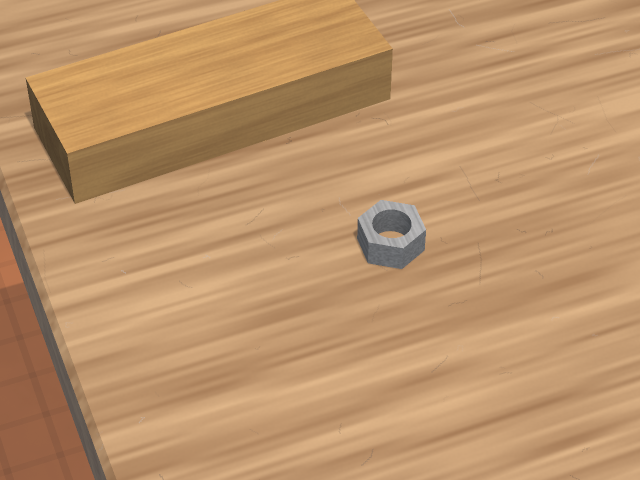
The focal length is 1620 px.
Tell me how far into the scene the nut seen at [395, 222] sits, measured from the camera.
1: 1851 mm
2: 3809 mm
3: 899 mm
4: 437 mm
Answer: 4
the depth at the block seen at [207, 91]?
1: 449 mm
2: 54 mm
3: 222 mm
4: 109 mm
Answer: 1
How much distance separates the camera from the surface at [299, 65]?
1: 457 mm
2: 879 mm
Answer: 1
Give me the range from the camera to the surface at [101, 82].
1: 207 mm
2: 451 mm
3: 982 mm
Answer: 2
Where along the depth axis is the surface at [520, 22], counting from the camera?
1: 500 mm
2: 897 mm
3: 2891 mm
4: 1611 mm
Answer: 1
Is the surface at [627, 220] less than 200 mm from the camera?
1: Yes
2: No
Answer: 2
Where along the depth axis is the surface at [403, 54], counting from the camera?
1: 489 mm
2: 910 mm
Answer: 1
